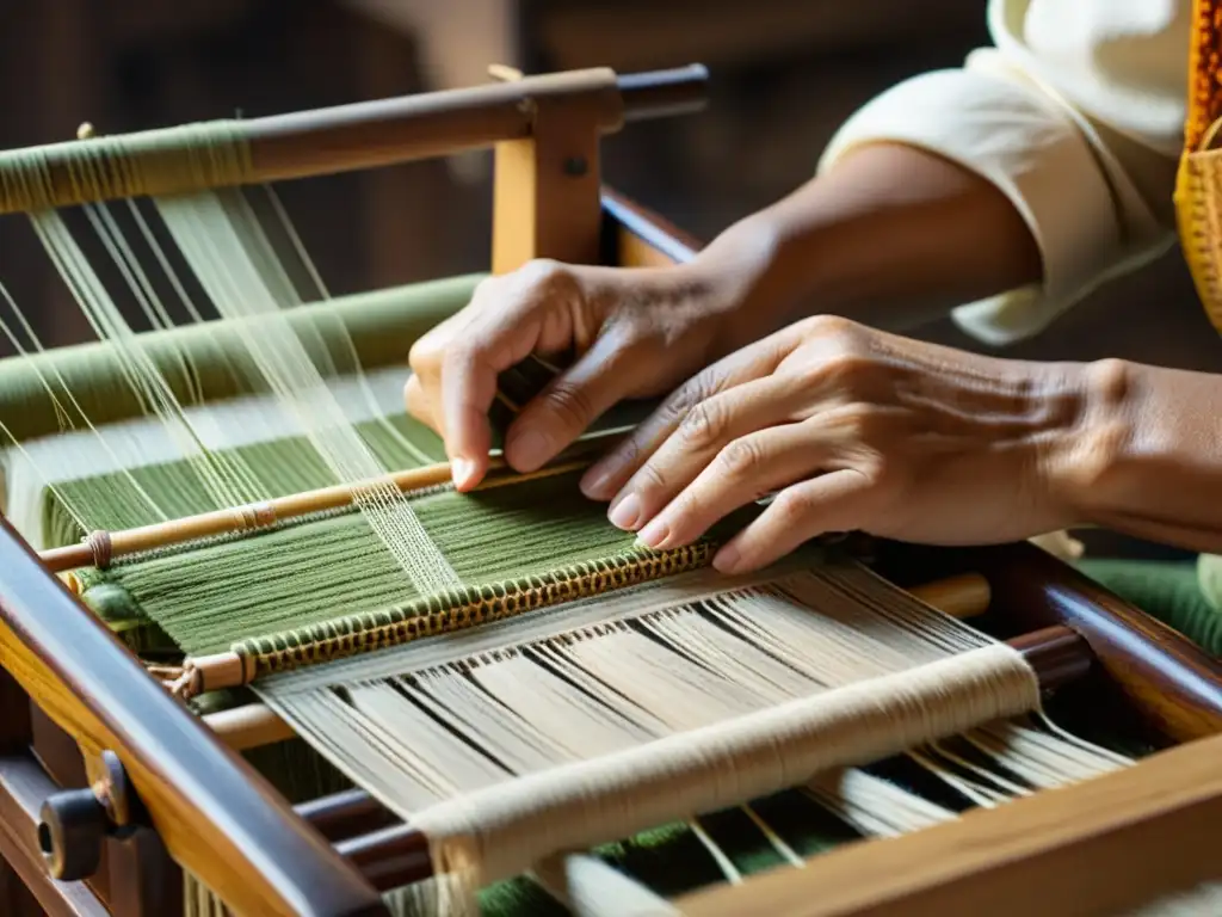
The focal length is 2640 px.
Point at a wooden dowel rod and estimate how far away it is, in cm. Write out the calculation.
Pixel: (271, 726)
Edges: (216, 732), (986, 586)
Size in the image = √((986 − 216)² + (732 − 586)²) = 784 px
Physical size ≈ 30.0 cm
Depth = focal length × physical size / size in the image = 2640 × 30.0 / 784 = 101.0 cm
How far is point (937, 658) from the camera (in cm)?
106.4
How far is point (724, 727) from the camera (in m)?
1.000
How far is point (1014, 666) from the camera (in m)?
1.053
